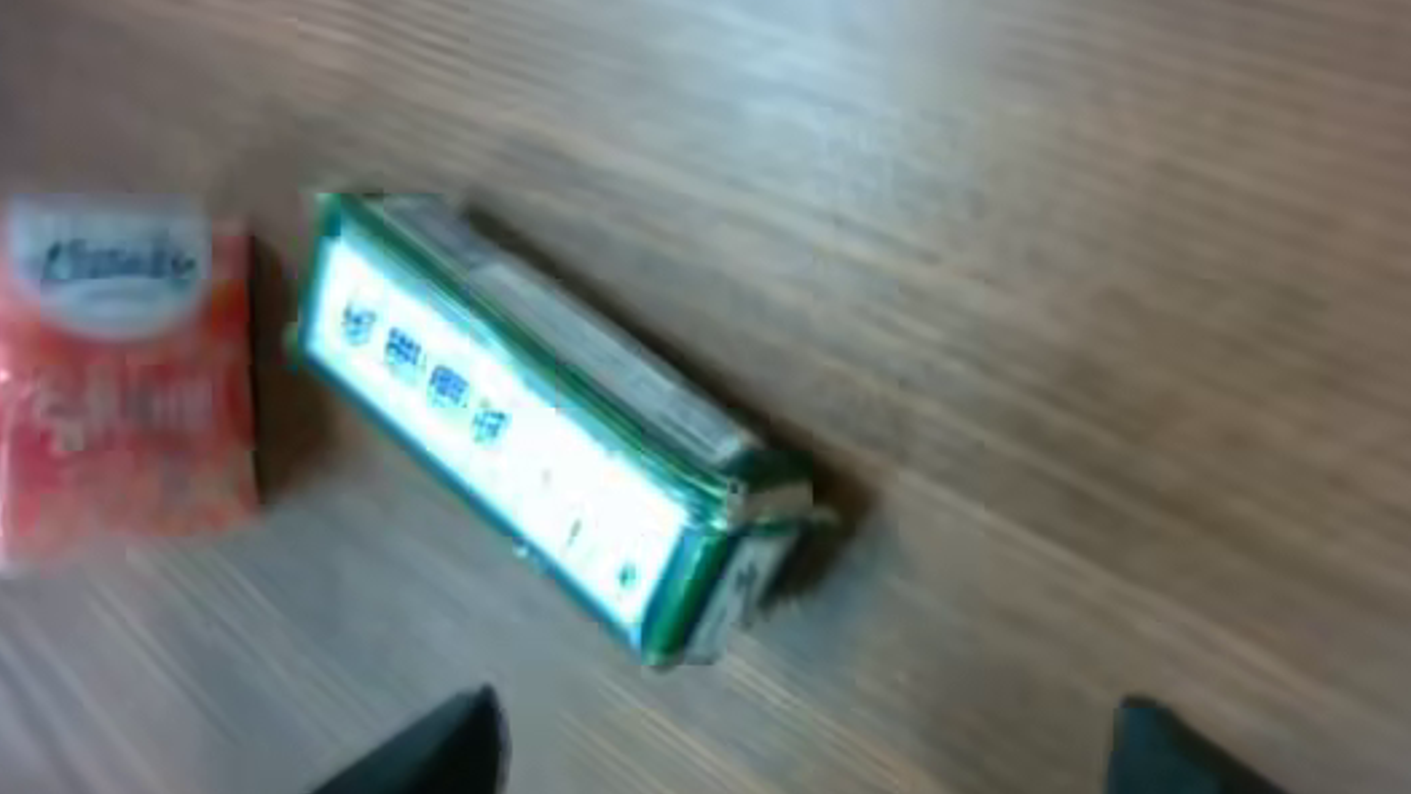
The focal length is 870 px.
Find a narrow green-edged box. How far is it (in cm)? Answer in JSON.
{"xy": [637, 489], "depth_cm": 12.0}
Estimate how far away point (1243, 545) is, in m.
0.108
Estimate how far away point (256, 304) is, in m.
0.204
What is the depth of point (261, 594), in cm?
22.0
